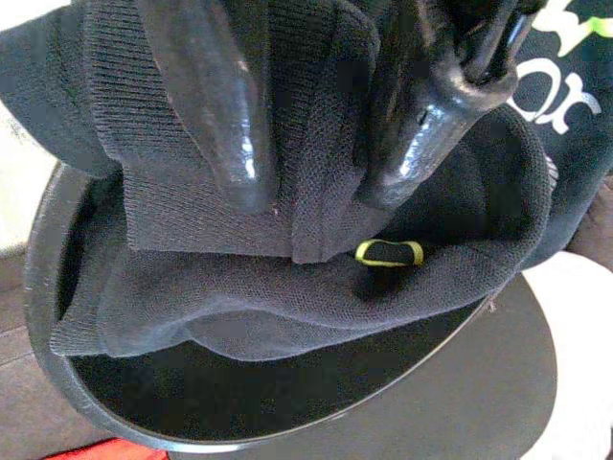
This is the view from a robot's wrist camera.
Q: What is the distance between the black knit garment located at (x=287, y=287) and the spot at (x=5, y=149), measured point to point in centimeters?
A: 72.7 centimetres
Q: Pick the farther one: the black knit garment located at (x=287, y=287) or the spot at (x=449, y=135).
A: the black knit garment located at (x=287, y=287)
Q: Tell which is farther away: the spot at (x=306, y=46) or the spot at (x=490, y=278).
A: the spot at (x=490, y=278)
Q: please estimate depth for the spot at (x=324, y=67)
Report lengths in centimeters.
A: 7.9 centimetres
Q: What depth would a depth sensor at the camera report for the spot at (x=106, y=274) in centimeters?
A: 11.8 centimetres
